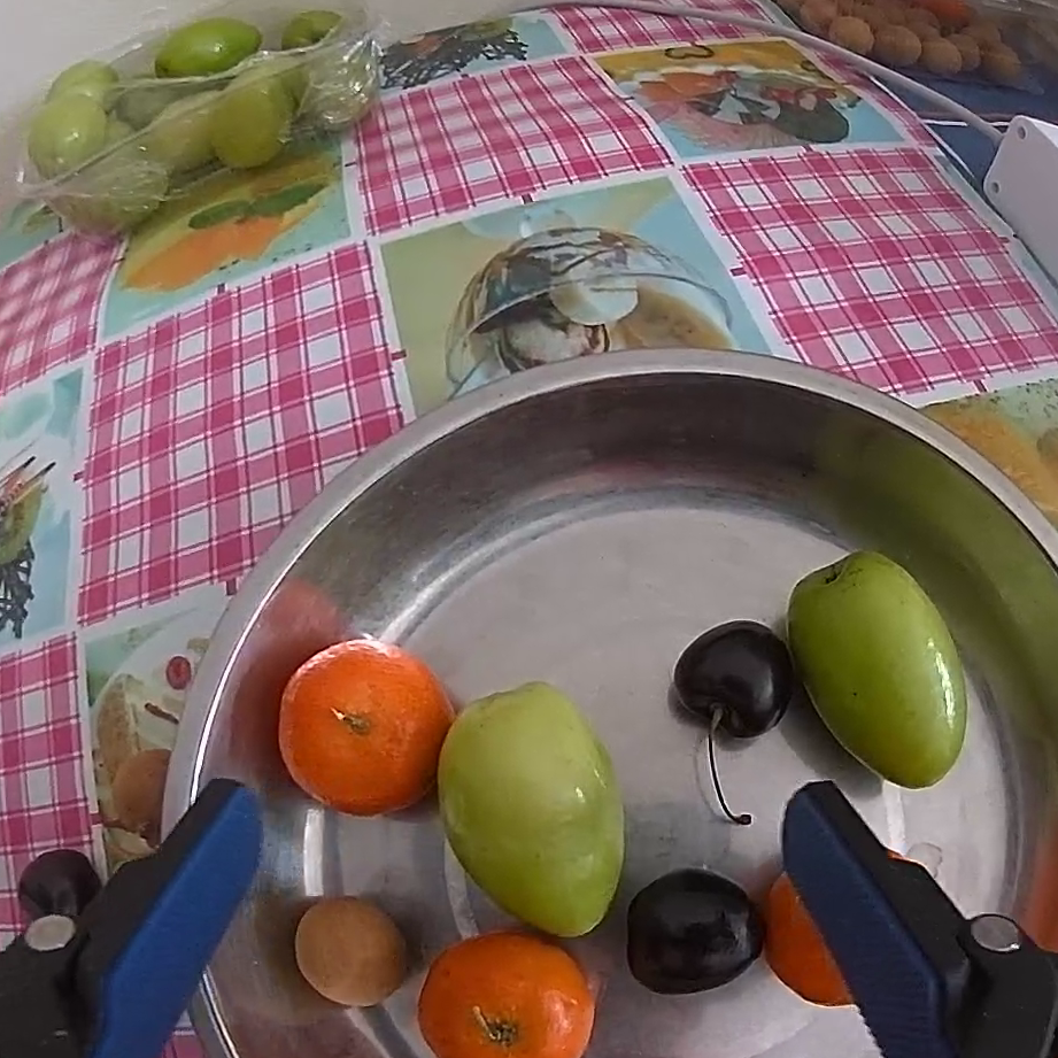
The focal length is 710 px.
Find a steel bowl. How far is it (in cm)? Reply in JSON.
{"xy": [581, 516], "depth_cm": 18.6}
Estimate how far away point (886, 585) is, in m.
0.139
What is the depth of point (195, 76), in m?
0.241
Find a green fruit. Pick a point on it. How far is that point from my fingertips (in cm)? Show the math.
Where the fingertips would meet: pixel (521, 781), depth ≈ 12.9 cm
Green fruit: pixel (531, 801), depth ≈ 13.2 cm
Forward = object depth - fingertip depth = 13.2 - 12.9 = 0.3 cm
Right of the fingertips ≈ 0.2 cm
Down from the fingertips ≈ 0.5 cm
Distance = √(forward² + right² + down²) = √(0.3² + 0.2² + 0.5²) = 0.6 cm
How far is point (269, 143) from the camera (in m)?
0.261
